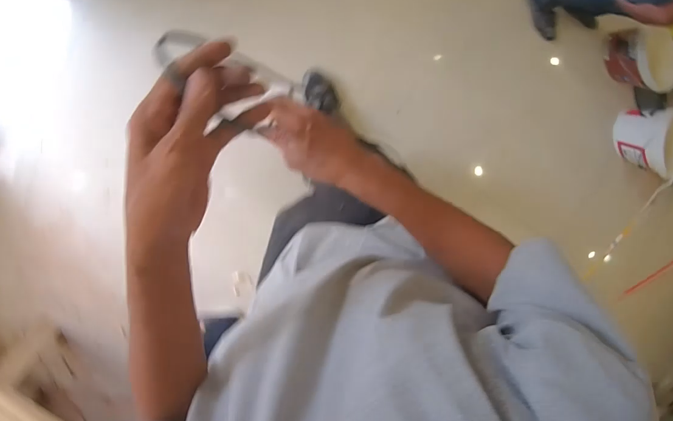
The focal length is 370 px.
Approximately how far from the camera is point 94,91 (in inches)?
47.27

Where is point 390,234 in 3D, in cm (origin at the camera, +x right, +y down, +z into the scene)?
(8.2, 3.6, 55.8)

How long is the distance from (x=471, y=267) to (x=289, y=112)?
0.944 feet

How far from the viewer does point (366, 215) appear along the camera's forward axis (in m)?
0.62

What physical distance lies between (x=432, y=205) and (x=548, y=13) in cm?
135.6

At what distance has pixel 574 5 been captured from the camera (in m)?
1.04

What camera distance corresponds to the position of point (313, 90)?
4.059ft

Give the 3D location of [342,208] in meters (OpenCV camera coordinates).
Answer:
(0.011, -0.004, 0.643)

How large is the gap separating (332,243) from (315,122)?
0.661 ft

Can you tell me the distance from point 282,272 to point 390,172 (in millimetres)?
242

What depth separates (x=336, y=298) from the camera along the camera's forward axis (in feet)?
1.27

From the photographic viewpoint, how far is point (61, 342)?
5.116 ft

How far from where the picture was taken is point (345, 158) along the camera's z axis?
42.3 cm

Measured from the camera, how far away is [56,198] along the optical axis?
1322 mm

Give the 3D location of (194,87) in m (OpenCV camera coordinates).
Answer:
(-0.101, -0.087, 0.242)

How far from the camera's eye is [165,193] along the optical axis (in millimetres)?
237
